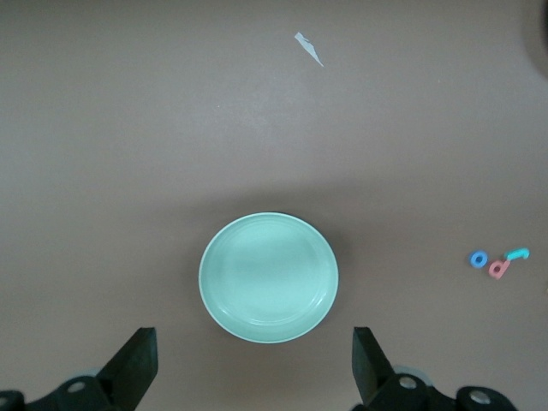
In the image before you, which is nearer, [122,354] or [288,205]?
[122,354]

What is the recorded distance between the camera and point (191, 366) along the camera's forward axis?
525 millimetres

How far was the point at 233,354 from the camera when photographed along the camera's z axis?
523mm

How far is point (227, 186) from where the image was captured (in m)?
0.47

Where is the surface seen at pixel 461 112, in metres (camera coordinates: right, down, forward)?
(0.259, -0.136, 0.462)

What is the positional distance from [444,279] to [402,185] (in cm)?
16.4

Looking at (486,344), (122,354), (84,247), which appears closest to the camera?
(122,354)

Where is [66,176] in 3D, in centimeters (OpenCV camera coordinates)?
(-29.8, -4.6, 46.7)

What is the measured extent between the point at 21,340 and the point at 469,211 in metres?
0.71

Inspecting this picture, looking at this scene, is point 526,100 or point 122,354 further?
point 526,100

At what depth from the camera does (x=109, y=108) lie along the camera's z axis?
45.1 cm

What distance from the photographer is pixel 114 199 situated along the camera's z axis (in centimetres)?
47.4

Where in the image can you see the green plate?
[268,276]

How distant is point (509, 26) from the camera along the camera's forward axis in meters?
0.44

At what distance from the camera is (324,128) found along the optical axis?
462 mm

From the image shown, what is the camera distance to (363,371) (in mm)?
132

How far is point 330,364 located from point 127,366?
473 mm

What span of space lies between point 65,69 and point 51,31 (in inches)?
1.92
